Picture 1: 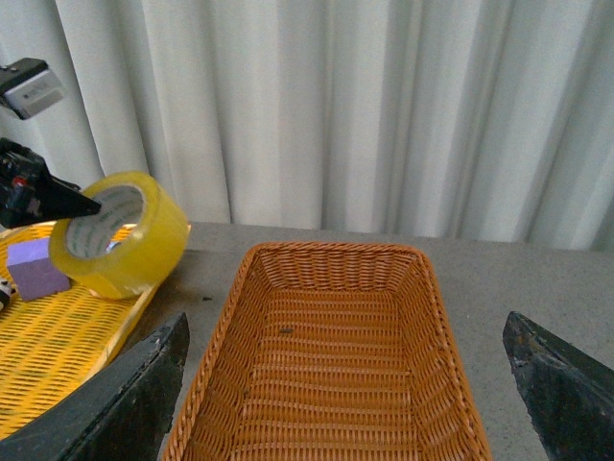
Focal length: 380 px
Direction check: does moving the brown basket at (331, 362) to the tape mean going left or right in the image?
left

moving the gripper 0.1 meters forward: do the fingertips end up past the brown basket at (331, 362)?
no

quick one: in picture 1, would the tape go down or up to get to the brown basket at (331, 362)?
down

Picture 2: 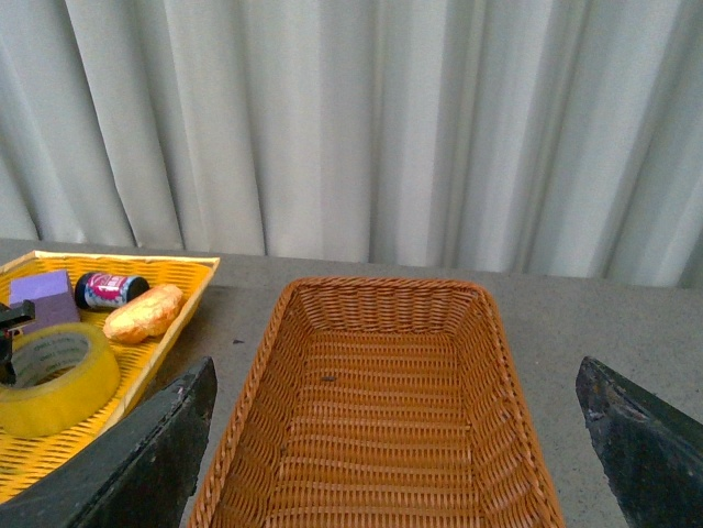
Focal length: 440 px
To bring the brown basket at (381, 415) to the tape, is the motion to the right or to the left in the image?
left

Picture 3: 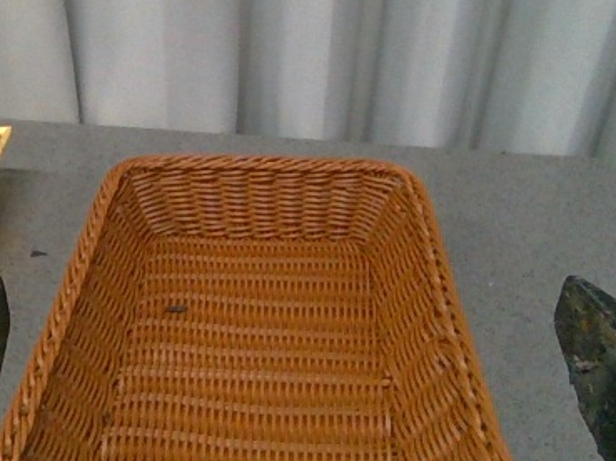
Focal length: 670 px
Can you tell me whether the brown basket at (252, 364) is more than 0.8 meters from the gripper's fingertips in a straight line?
no

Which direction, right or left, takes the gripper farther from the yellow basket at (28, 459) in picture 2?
right

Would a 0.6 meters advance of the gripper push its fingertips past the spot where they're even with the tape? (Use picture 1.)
yes

